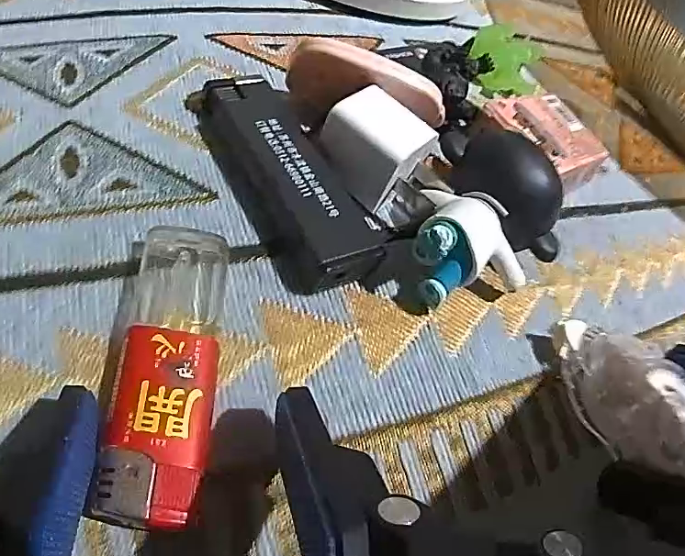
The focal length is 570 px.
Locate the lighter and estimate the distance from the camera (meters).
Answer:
(165, 380), 0.116 meters

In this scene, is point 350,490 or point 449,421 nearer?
point 350,490

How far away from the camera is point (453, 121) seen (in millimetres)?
214

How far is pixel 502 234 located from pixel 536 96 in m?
0.097

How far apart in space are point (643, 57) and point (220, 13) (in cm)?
22.4

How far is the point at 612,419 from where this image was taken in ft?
0.522

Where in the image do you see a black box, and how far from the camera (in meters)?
(285, 187), 0.159 meters

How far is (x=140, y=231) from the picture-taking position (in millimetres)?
149

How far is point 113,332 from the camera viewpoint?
130 mm

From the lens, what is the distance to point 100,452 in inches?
4.16

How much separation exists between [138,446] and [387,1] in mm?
232

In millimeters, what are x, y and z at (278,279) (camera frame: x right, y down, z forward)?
(-18, 0, 157)

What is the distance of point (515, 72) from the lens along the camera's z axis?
0.856ft

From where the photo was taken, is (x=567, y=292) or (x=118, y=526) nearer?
(x=118, y=526)

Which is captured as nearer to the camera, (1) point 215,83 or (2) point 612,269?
(1) point 215,83

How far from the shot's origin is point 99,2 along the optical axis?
205 millimetres

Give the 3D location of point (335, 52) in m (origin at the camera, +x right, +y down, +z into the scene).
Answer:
(0.001, -0.073, 0.174)

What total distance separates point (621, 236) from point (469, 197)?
0.352ft

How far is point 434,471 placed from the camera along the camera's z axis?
0.141m
